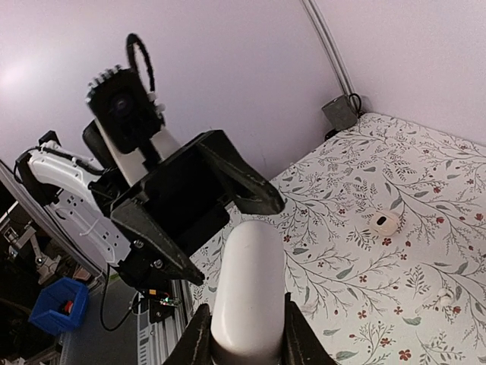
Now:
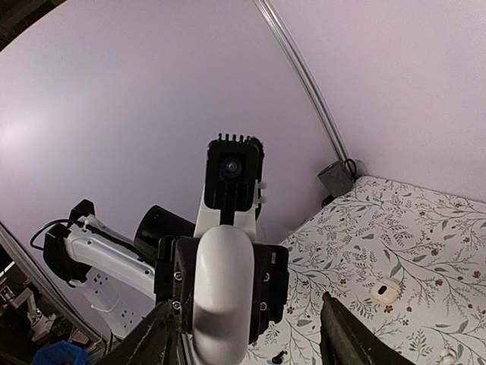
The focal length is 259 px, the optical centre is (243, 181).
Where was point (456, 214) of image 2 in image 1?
[461, 155]
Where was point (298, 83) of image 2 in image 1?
[304, 15]
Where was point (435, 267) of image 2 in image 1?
[437, 204]
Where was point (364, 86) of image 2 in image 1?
[371, 18]
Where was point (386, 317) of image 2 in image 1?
[384, 250]
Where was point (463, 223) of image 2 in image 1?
[468, 165]
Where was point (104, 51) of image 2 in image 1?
out of view
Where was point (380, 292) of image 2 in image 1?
[379, 222]
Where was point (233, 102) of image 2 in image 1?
[236, 30]
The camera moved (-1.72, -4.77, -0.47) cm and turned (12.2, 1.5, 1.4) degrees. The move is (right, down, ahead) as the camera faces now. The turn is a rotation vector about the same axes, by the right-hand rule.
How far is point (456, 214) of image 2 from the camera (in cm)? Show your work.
Match in image 1: (461, 155)
Lens distortion: too large to triangulate
Estimated depth ≈ 43.1 cm
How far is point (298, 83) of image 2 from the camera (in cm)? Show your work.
Match in image 1: (304, 15)
Lens distortion: too large to triangulate
Estimated depth ≈ 75.2 cm
